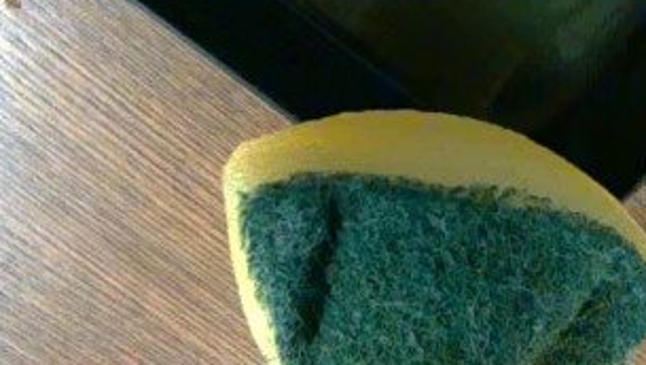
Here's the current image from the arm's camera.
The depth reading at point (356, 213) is 0.07 metres.
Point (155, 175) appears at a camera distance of 0.17 metres.
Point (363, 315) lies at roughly 0.07 metres from the camera.
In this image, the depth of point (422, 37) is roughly 0.15 metres.
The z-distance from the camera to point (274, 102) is 0.16 metres.
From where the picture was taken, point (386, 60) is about 0.15 metres away.
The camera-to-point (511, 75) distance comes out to 0.15 metres.
